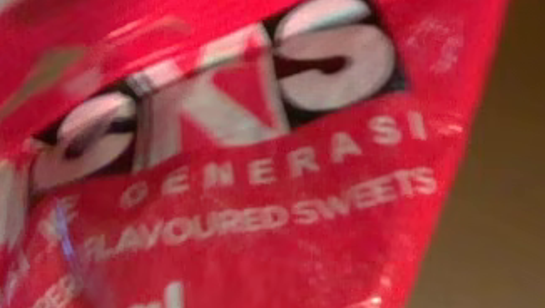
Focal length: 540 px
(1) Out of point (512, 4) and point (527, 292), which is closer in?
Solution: point (527, 292)
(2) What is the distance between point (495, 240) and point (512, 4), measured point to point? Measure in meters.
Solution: 0.145 metres
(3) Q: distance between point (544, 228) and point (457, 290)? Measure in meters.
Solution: 0.058 metres
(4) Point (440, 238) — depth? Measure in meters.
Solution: 0.266 metres
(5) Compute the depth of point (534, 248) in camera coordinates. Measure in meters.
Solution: 0.265 metres
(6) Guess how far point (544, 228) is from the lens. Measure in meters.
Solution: 0.269 metres
